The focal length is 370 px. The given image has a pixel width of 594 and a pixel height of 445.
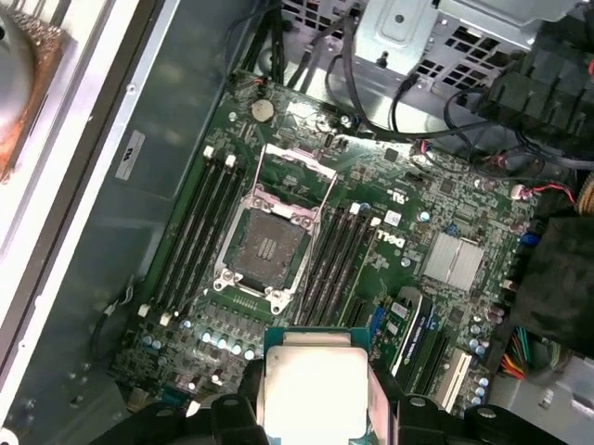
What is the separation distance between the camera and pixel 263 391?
14.5 centimetres

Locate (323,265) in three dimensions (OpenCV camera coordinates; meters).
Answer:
(0.025, 0.034, 0.331)

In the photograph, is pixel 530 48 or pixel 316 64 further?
pixel 316 64

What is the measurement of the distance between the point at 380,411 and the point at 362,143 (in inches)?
10.01

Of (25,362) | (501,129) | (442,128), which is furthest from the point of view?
(442,128)

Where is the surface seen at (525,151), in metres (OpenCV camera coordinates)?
(0.201, -0.067, 0.319)

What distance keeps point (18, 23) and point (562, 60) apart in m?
0.470

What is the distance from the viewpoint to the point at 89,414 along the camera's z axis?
239mm

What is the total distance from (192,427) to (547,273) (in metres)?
0.292

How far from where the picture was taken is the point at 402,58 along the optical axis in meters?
0.255

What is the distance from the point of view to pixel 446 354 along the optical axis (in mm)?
331

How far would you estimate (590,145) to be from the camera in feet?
0.882

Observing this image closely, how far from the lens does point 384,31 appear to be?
25.5 cm

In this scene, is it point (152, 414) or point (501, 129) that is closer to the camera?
point (152, 414)

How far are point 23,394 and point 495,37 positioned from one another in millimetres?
372

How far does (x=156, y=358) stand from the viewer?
12.97 inches

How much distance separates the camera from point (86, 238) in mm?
206

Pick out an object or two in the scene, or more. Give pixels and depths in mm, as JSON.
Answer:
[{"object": "cpu", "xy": [315, 390], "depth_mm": 151}, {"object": "open socket", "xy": [264, 248], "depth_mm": 330}]
